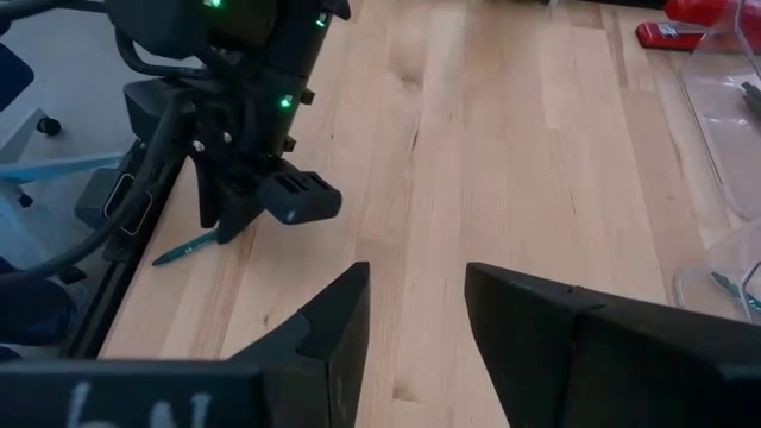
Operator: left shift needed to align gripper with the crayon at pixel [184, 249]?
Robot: yes
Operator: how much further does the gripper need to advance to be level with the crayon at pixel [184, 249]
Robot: roughly 21.9 cm
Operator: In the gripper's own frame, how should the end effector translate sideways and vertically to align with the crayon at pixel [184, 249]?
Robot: 18.5 cm to the left and 9.8 cm down
